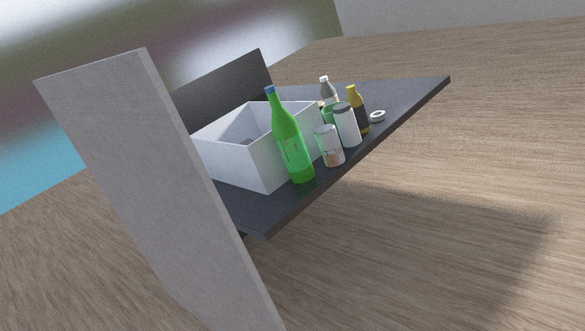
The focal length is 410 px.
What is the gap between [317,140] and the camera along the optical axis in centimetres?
121.7

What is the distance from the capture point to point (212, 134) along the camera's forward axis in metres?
1.527

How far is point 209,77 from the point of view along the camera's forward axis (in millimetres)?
2144

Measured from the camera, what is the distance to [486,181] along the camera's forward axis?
2.078 meters

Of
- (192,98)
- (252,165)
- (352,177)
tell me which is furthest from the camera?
(352,177)

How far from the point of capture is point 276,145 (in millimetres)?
1229

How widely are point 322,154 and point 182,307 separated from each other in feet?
4.141

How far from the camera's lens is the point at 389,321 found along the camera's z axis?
153.5cm

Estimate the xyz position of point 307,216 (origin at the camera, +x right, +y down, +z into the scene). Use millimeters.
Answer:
(86, 299, 2362)

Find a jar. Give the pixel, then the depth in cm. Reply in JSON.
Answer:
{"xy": [347, 125], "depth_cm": 128.0}

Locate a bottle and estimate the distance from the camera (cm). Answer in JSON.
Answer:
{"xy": [289, 140], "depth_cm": 116.6}

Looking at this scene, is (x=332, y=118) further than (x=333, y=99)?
No

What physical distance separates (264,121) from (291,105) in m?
0.214

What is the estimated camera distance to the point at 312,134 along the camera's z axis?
1318 mm

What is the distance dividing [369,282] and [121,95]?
1.257 meters

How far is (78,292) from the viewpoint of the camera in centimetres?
250.9

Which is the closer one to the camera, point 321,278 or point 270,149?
point 270,149

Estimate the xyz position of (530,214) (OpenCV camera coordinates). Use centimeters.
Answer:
(103.7, 21.2, 176.7)

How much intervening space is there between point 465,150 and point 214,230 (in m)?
1.841
